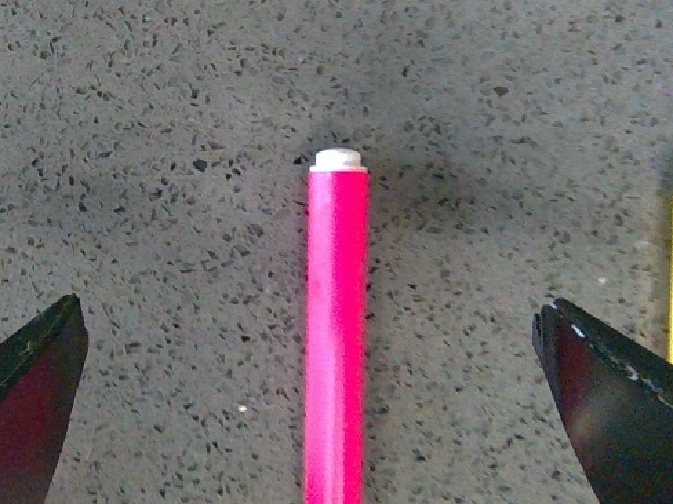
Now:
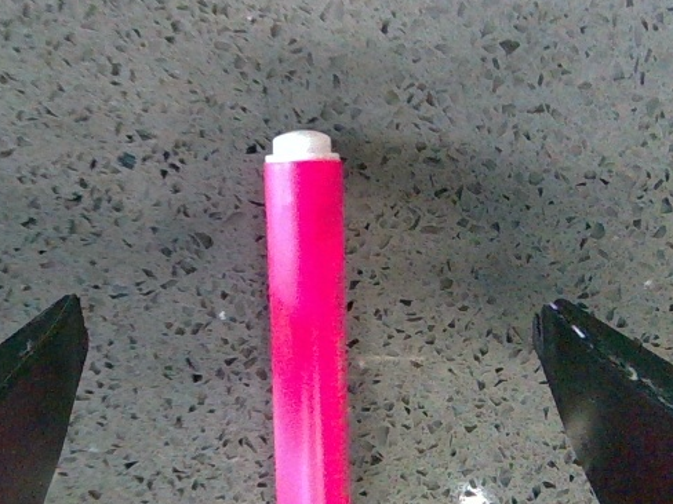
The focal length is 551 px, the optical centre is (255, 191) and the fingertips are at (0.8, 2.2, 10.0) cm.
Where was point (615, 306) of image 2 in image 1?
[576, 297]
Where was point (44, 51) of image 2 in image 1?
[139, 77]
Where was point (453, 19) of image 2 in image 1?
[457, 68]
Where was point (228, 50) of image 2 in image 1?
[283, 83]
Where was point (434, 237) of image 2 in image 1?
[436, 236]
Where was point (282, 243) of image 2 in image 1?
[319, 236]
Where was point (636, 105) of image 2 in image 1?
[597, 141]
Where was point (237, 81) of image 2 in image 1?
[289, 108]
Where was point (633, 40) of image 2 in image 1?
[596, 91]
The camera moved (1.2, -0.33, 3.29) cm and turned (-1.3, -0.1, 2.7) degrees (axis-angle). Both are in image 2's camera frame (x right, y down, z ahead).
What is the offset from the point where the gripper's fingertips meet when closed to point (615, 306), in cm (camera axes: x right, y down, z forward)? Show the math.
Match in image 1: (576, 297)
Lens distortion: small
Corrected for the turn = (576, 297) rotated by (1.3, 0.1, -2.7) degrees = (580, 269)
Disparity in y = 269 - 306 = -37 px
Pixels from centre = 269 - 191 = 78 px
Depth = (focal length · move down - pixels from centre · move ahead) / disparity = (551 · (-0.33) - 78 · 3.29) / (-37) = (-181.83 - 256.62) / (-37) = -438.45 / (-37) = 11.8 cm
Right of the camera = (x - centre x) · depth / focal length = (615 - 255) · 11.8 / 551 = 7.7 cm
Down from the camera = (y - centre y) · depth / focal length = (306 - 191) · 11.8 / 551 = 2.5 cm
Offset = (right, down, depth) - fingertips = (7.7, 2.5, 11.8) - (0.8, 2.2, 10.0) = (6.9, 0.3, 1.8) cm
If I closed now, would that point be between the fingertips? no
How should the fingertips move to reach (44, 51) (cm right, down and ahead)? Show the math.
Match in image 1: (139, 77)
Lens distortion: small
Corrected for the turn = (139, 77) rotated by (1.3, 0.1, -2.7) degrees = (134, 70)
Disparity in x = 134 - 44 = 90 px
Pixels from centre = 134 - 255 = -121 px
Depth = (focal length · move right - pixels from centre · move ahead) / disparity = (551 · 1.2 - (-121) · 3.29) / 90 = (661.2 - (-398.09)) / 90 = 1059.29 / 90 = 11.8 cm
Right of the camera = (x - centre x) · depth / focal length = (44 - 255) · 11.8 / 551 = -4.5 cm
Down from the camera = (y - centre y) · depth / focal length = (51 - 191) · 11.8 / 551 = -3.0 cm
Offset = (right, down, depth) - fingertips = (-4.5, -3.0, 11.8) - (0.8, 2.2, 10.0) = (-5.3, -5.2, 1.8) cm
If I closed now, would that point be between the fingertips? no
